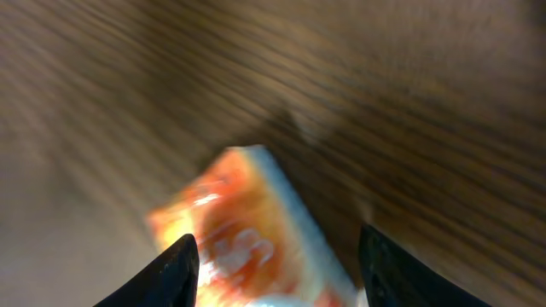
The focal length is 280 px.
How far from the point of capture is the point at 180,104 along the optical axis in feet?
0.44

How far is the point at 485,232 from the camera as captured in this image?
0.09 metres

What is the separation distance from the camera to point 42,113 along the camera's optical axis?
0.582 feet

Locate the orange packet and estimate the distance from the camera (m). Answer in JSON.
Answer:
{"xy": [240, 214], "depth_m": 0.095}

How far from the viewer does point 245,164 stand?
3.82 inches

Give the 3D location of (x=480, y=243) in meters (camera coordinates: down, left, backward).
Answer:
(0.030, -0.070, -0.092)

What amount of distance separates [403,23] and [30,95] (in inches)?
8.76

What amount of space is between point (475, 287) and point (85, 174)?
196 mm

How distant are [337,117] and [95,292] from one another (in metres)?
0.18

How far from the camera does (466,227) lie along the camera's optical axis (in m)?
0.09

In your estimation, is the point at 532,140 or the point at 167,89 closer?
the point at 532,140

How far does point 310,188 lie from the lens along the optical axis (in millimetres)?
113

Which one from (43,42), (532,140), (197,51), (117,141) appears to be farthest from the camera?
(43,42)

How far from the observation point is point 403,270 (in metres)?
0.07

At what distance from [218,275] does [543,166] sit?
109mm

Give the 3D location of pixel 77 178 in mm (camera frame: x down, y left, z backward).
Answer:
(16, 118, -167)

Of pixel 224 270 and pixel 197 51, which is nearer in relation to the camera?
pixel 224 270

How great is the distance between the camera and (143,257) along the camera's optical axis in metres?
0.15
